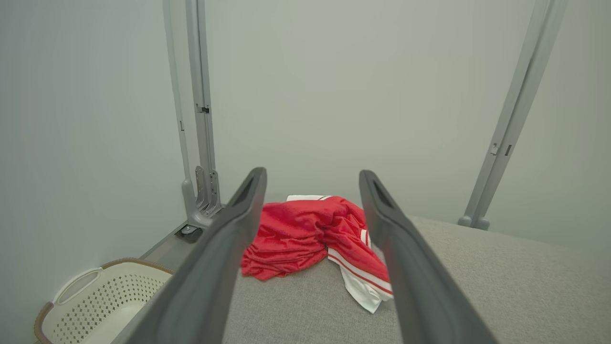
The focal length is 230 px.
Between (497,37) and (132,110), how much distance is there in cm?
92.0

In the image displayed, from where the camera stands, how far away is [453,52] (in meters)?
0.560

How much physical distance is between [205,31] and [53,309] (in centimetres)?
71.6

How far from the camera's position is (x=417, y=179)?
27.40 inches

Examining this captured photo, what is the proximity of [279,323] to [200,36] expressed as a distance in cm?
66.7

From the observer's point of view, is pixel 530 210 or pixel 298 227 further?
pixel 530 210

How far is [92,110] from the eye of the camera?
0.491m

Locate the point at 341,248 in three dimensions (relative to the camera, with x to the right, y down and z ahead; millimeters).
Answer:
(52, 117, 328)

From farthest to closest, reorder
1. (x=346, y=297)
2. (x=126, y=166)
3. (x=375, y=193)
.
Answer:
1. (x=126, y=166)
2. (x=346, y=297)
3. (x=375, y=193)

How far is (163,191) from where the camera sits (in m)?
0.703

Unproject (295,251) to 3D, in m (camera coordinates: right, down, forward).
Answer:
(-0.013, 0.122, 0.331)

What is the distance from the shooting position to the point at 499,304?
301 millimetres

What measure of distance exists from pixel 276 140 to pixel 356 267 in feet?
1.524

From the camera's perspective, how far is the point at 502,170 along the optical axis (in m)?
0.658

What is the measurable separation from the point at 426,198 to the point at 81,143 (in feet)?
2.954

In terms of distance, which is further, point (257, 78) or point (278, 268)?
point (257, 78)

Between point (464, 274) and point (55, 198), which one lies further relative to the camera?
point (55, 198)

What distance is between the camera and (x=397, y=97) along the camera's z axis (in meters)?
0.610

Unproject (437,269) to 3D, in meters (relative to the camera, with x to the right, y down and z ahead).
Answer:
(0.038, 0.030, 0.065)

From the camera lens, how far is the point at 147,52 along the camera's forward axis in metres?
0.591

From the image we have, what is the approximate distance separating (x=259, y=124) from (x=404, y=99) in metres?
0.402

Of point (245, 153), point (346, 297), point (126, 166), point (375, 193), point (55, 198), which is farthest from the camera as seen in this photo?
point (245, 153)

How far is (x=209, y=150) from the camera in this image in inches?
28.65
